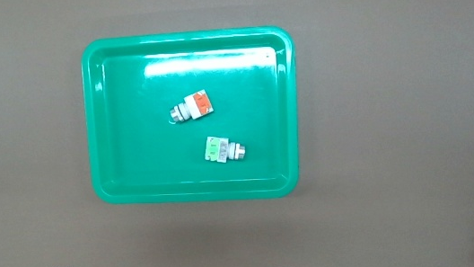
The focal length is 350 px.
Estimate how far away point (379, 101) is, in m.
0.547
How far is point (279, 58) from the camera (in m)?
0.548
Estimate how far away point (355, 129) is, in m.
0.555
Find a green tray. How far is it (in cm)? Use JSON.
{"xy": [146, 155], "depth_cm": 58.7}
